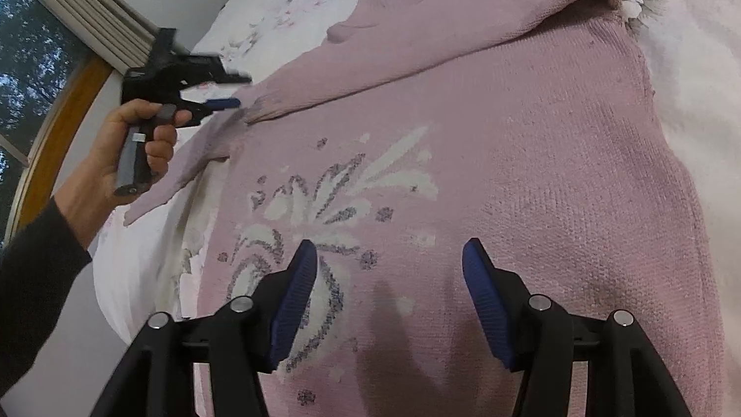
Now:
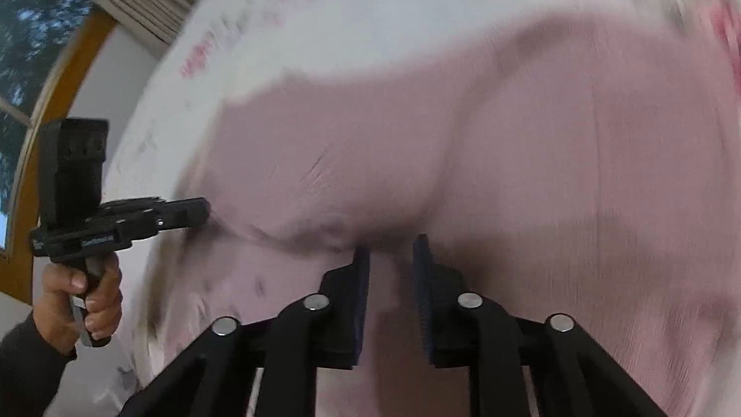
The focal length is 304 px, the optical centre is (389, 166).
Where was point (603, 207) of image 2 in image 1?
[526, 9]
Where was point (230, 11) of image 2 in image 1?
[236, 37]
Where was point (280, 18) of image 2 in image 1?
[291, 22]
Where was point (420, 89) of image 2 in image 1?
[412, 12]
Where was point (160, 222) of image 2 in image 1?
moved
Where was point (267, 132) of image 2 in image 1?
[302, 72]
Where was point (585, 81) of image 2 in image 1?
out of view
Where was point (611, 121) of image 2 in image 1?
out of view
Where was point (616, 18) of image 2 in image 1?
out of view
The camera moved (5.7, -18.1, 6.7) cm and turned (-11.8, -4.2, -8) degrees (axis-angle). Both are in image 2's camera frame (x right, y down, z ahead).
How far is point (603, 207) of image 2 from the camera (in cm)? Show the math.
Same point in image 1: (526, 9)
Lens distortion: too large to triangulate
Depth ≈ 11.5 cm
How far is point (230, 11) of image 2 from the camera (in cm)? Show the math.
Same point in image 1: (236, 37)
Lens distortion: too large to triangulate
Depth ≈ 55.4 cm
